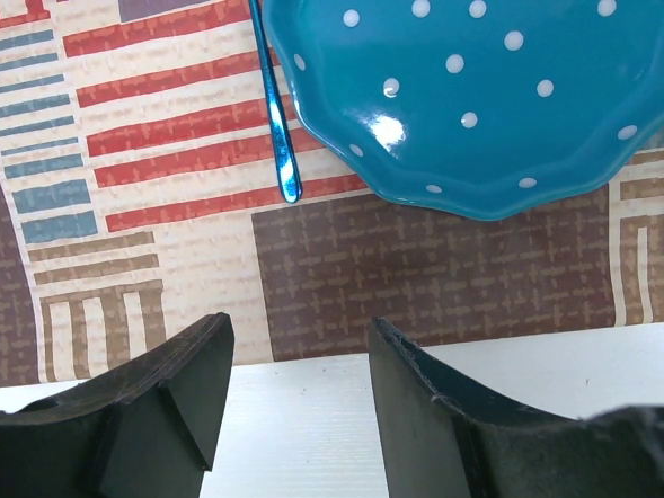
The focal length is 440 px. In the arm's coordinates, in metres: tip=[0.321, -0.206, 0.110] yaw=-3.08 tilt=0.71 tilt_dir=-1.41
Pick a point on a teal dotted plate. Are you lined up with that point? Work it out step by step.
Teal dotted plate: at (479, 109)
Where the gripper would land if lowered vertically: (315, 273)
Gap right in the picture: about 0.079 m
Gap up in the picture: about 0.083 m
Picture right, in the arm's axes = (cos(yaw), sin(yaw)) = (cos(-3.08), sin(-3.08)) = (-0.998, -0.062)
Picture up, in the arm's axes = (-sin(yaw), cos(yaw)) = (0.062, -0.998)
Move = gap right * picture right + gap up * picture up = 0.079 * (-0.998, -0.062) + 0.083 * (0.062, -0.998) = (-0.074, -0.088) m
New position = tip + move = (0.321, -0.206) + (-0.074, -0.088) = (0.247, -0.294) m
Length of the move = sqrt((-0.074)^2 + (-0.088)^2) = 0.115 m
Lined up (within 0.02 m)? 0.115 >= 0.02, so no
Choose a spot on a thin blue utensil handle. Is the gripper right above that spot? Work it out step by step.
Thin blue utensil handle: at (286, 168)
Where the gripper would land if lowered vertically: (315, 273)
Gap right in the picture: about -0.016 m
Gap up in the picture: about 0.055 m
Picture right, in the arm's axes = (cos(yaw), sin(yaw)) = (cos(-3.08), sin(-3.08)) = (-0.998, -0.062)
Picture up, in the arm's axes = (-sin(yaw), cos(yaw)) = (0.062, -0.998)
Move = gap right * picture right + gap up * picture up = -0.016 * (-0.998, -0.062) + 0.055 * (0.062, -0.998) = (0.019, -0.054) m
New position = tip + move = (0.321, -0.206) + (0.019, -0.054) = (0.340, -0.260) m
Length of the move = sqrt(0.019^2 + (-0.054)^2) = 0.057 m
Lined up (within 0.02 m)? 0.057 >= 0.02, so no
